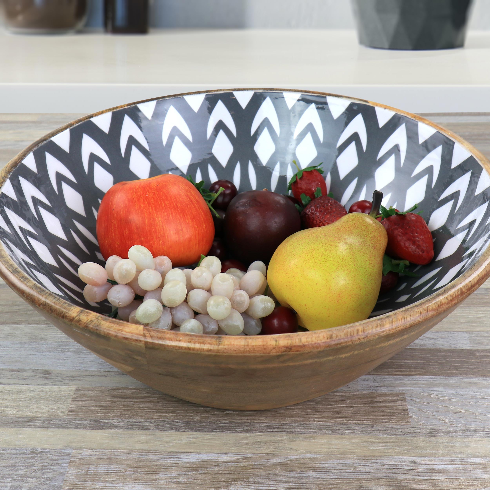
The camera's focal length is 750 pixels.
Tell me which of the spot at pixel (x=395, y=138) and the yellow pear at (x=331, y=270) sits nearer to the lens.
The yellow pear at (x=331, y=270)

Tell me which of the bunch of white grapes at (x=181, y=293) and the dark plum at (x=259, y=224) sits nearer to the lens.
The bunch of white grapes

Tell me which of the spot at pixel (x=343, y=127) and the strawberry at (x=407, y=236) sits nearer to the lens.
The strawberry at (x=407, y=236)

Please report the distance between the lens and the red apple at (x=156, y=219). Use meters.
0.499 meters

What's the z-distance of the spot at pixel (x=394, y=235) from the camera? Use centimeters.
49.7 centimeters

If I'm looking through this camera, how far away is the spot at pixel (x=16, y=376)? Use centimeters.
46.4 centimeters

